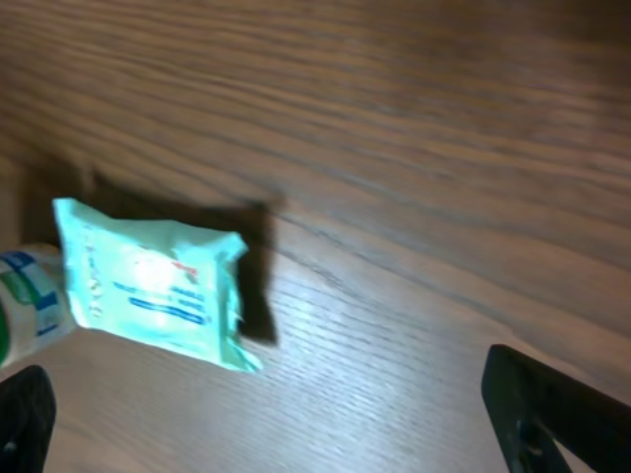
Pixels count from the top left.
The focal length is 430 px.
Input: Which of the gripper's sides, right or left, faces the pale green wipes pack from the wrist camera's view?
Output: Left.
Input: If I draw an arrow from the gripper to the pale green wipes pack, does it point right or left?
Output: Left.
